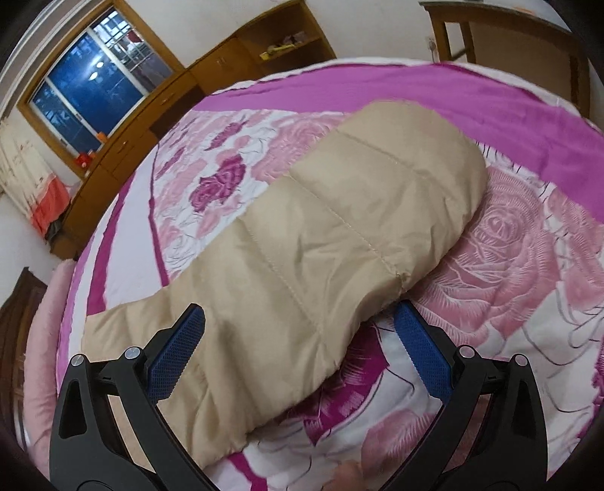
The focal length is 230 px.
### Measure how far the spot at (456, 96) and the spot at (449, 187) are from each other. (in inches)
around 5.7 inches

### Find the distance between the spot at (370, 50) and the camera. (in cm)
around 103.4 centimeters

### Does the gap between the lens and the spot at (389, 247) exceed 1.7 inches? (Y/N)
Y

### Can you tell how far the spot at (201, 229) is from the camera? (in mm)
around 241 millimeters

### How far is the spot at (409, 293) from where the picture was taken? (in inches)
around 4.2 inches

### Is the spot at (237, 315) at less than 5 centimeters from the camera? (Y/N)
N

